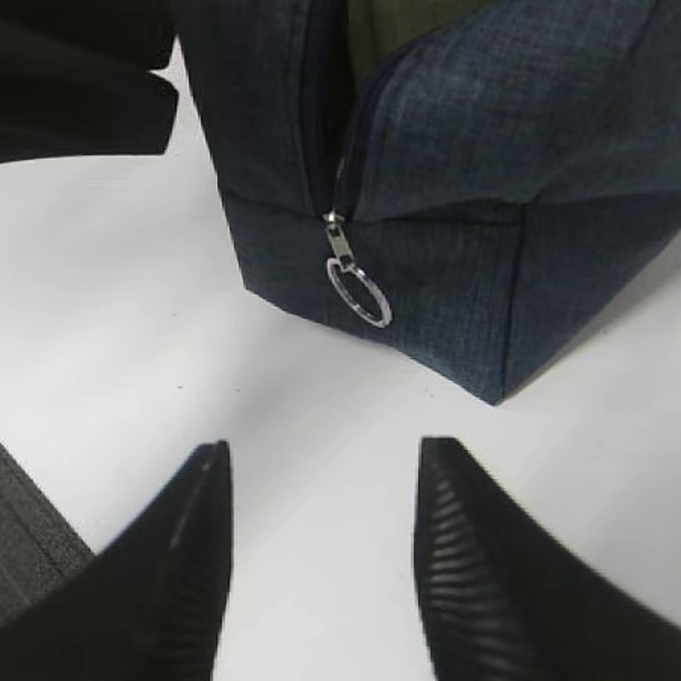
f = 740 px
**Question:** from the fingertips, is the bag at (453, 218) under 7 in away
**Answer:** Yes

